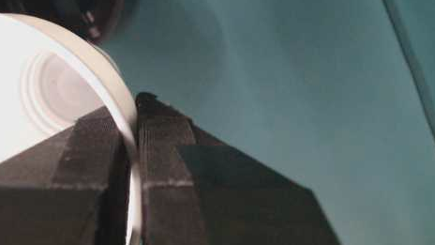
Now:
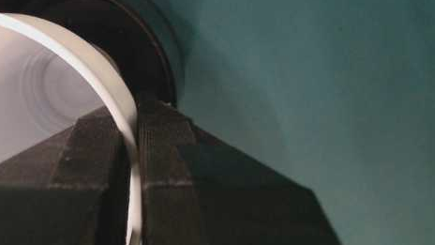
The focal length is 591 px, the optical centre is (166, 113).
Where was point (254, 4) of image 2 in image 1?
out of view
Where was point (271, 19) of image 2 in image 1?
out of view
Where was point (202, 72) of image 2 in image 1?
out of view
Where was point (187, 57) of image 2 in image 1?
out of view
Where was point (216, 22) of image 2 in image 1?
out of view
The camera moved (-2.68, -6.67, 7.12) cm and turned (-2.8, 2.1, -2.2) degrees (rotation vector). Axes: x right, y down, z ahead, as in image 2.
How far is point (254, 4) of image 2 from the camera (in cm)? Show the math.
Match in image 1: out of view, so can't triangulate
Depth ≈ 22.2 cm
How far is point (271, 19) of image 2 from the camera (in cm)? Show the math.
Match in image 1: out of view, so can't triangulate
Depth ≈ 22.3 cm
